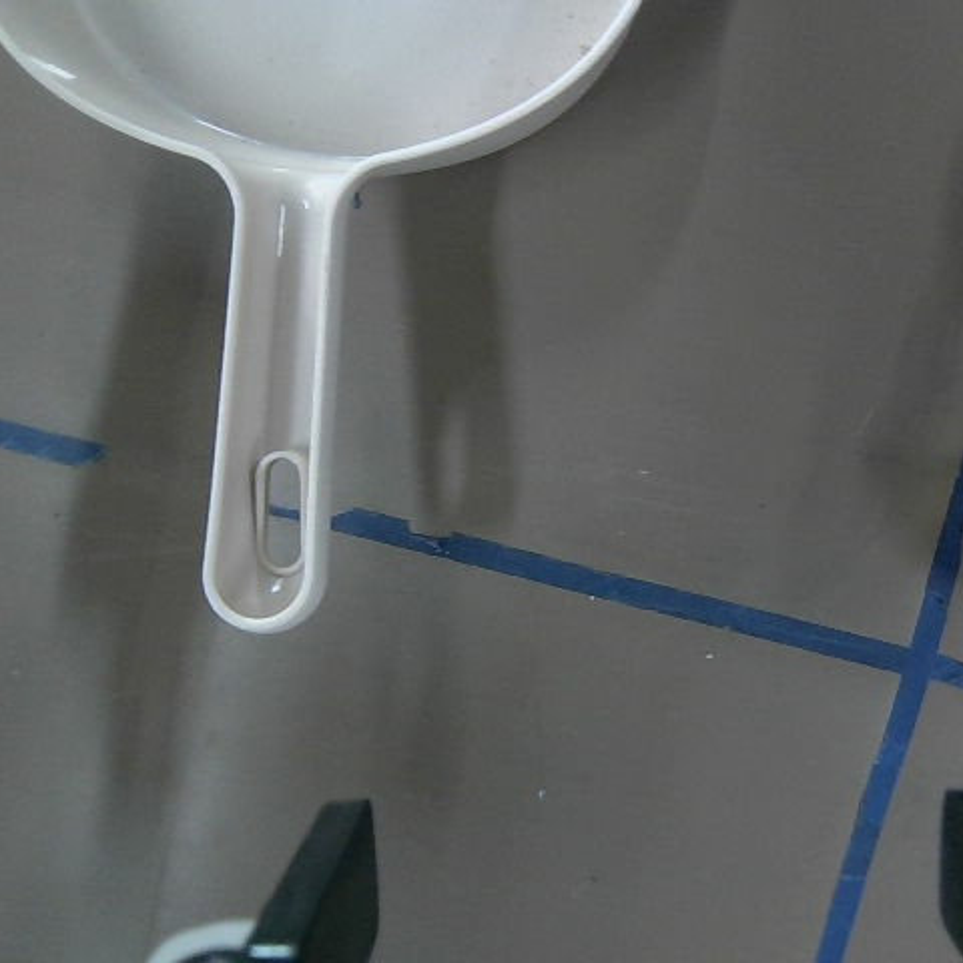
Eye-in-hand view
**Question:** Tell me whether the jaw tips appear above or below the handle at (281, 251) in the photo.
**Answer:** Below.

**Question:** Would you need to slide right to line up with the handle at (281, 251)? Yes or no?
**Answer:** No.

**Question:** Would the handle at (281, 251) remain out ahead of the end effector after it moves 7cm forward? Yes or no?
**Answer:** Yes.

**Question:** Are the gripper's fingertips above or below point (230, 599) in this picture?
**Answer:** Below.

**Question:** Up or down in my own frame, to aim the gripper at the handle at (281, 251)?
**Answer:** Up.

